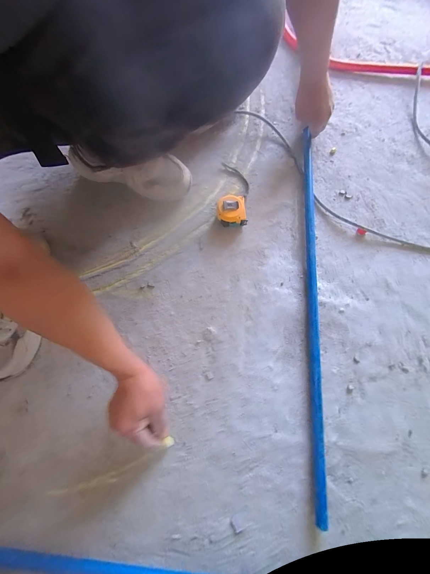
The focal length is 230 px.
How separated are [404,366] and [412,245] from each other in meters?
0.279

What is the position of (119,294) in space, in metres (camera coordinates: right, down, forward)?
(-0.206, 0.017, 0.493)

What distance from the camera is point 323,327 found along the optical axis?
1.547ft

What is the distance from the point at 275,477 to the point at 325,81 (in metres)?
0.790

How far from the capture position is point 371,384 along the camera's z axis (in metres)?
0.439

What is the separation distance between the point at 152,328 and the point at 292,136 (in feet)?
2.003

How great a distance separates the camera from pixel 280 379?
43.8cm

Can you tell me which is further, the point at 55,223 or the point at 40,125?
the point at 55,223

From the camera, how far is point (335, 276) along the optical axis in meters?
0.508

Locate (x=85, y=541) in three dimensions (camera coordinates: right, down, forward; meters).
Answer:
(-0.214, 0.421, 0.377)

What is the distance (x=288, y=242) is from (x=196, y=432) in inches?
17.33

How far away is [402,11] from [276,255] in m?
1.013

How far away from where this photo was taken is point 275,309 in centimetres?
47.8

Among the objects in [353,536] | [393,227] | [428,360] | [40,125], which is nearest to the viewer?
[40,125]

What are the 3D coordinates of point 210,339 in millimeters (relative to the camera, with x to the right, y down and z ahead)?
(-9, 106, 463)

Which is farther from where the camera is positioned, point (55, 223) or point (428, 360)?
point (55, 223)

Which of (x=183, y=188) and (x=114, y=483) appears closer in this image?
(x=114, y=483)

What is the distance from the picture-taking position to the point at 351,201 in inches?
22.23

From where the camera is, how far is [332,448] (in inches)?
15.99

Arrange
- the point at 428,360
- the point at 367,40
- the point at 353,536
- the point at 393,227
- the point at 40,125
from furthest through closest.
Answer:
the point at 367,40, the point at 393,227, the point at 428,360, the point at 353,536, the point at 40,125

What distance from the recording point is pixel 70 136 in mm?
257

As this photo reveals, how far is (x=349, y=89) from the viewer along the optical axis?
0.671 m

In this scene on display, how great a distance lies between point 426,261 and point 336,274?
208mm
